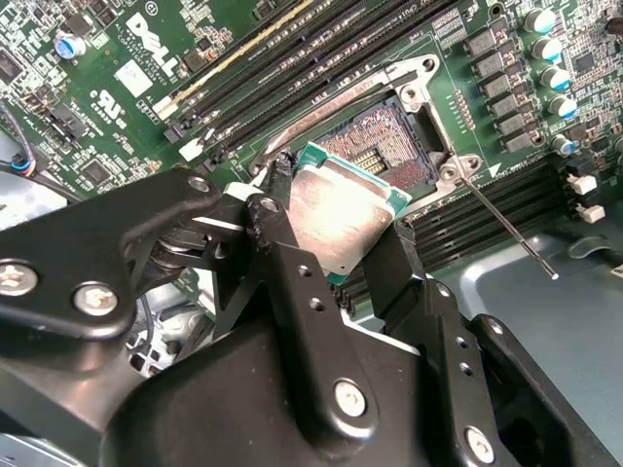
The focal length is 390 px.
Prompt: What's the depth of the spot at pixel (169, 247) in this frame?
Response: I'd say 102 millimeters.

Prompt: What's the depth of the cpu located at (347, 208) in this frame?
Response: I'd say 144 millimeters.

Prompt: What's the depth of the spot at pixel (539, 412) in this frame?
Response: I'd say 90 millimeters.

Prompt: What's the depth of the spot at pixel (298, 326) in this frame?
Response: I'd say 72 millimeters.

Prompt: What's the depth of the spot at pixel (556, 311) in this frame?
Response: I'd say 187 millimeters.

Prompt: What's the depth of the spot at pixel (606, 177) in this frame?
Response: I'd say 199 millimeters.

